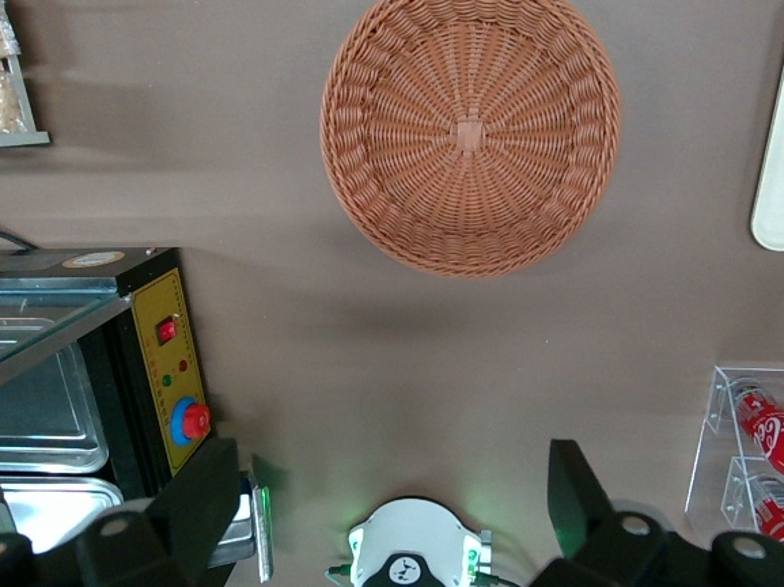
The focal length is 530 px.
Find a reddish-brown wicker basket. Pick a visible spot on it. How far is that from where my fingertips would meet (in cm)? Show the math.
Where the fingertips would meet: pixel (397, 447), depth ≈ 16.3 cm
Reddish-brown wicker basket: pixel (470, 108), depth ≈ 54.9 cm
Ahead = object depth − fingertip depth = 54.9 − 16.3 = 38.6 cm
Right of the fingertips ≈ 4.7 cm
Down from the fingertips ≈ -23.1 cm
Distance = √(ahead² + right² + down²) = √(38.6² + 4.7² + (-23.1)²) = 45.2 cm
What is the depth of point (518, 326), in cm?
63.7
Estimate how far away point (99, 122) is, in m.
0.593
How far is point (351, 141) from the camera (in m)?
0.548
